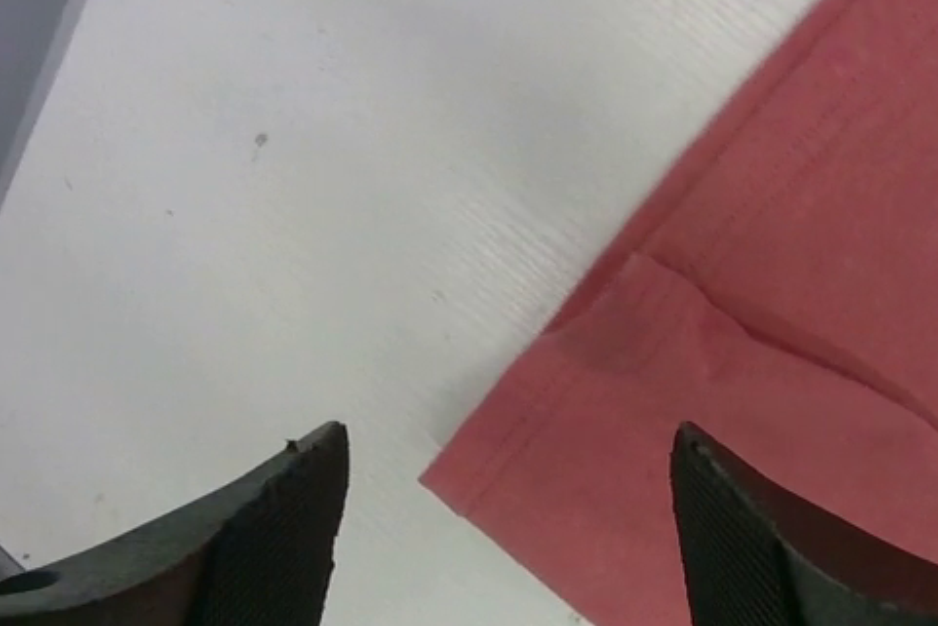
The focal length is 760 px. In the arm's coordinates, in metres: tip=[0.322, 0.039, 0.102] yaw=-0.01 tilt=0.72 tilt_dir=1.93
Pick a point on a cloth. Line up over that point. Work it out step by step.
Cloth: at (884, 281)
Where the gripper would land: (603, 383)
Error right in the picture ≈ 0.078 m
Error up in the picture ≈ 0.035 m
Picture right, in the arm's axes = (cos(yaw), sin(yaw)) = (cos(-0.01), sin(-0.01)) = (1.000, -0.010)
Picture up, in the arm's axes = (-sin(yaw), cos(yaw)) = (0.010, 1.000)
Move = error right · picture right + error up · picture up = 0.078 · (1.000, -0.010) + 0.035 · (0.010, 1.000) = (0.078, 0.034) m
Goal = tip + move = (0.322, 0.039) + (0.078, 0.034) = (0.400, 0.073) m
Distance to move = √(0.078² + 0.034²) = 0.085 m
Lined up before the move (within 0.02 m)? 0.085 ≥ 0.02, so no
